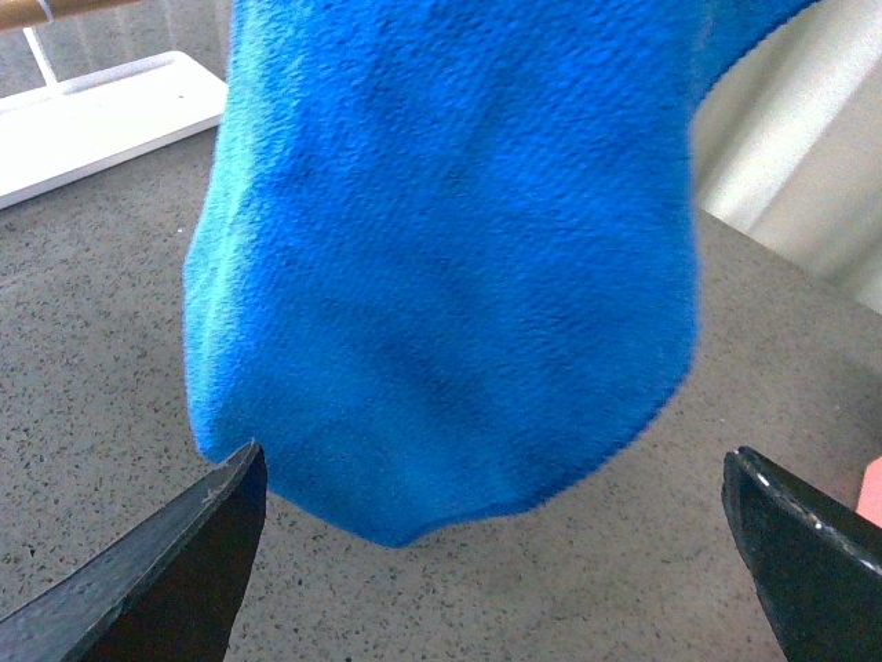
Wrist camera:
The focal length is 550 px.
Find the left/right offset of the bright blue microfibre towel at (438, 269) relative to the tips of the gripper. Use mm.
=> Left 8mm.
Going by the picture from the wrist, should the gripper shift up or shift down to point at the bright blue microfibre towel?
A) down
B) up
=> B)
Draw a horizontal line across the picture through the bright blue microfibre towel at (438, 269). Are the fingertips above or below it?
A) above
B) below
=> B)
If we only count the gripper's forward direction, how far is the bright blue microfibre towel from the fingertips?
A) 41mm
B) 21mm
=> B)
